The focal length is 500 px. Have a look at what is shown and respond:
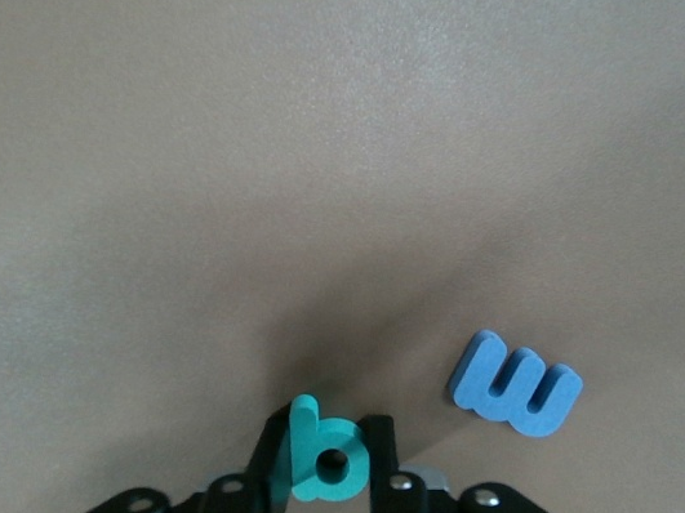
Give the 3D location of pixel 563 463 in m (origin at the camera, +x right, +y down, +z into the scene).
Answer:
(0.073, 0.068, 0.162)

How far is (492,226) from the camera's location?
14.6 cm

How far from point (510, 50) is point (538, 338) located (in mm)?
86

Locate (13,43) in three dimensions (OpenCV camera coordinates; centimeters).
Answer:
(-8.6, -5.6, 13.3)

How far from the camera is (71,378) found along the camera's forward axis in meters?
0.15

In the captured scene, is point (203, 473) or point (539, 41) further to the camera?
point (203, 473)

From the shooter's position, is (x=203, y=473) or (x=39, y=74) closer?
(x=39, y=74)

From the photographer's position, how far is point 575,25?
0.14m

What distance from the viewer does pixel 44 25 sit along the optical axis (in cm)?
13.3

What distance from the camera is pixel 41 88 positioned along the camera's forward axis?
0.14 m

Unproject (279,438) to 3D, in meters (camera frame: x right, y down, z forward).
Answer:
(-0.018, 0.053, 0.147)

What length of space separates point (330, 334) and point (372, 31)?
87 mm

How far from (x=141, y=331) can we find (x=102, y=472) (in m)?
0.05

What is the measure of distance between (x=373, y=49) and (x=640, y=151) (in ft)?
0.28

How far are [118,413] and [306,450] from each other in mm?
58

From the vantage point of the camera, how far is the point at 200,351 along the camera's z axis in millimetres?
150

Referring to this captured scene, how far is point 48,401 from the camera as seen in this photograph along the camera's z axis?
5.97 inches

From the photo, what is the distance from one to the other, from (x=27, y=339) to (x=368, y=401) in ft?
0.34

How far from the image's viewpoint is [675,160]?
0.14 meters

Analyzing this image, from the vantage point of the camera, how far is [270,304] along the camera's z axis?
148mm
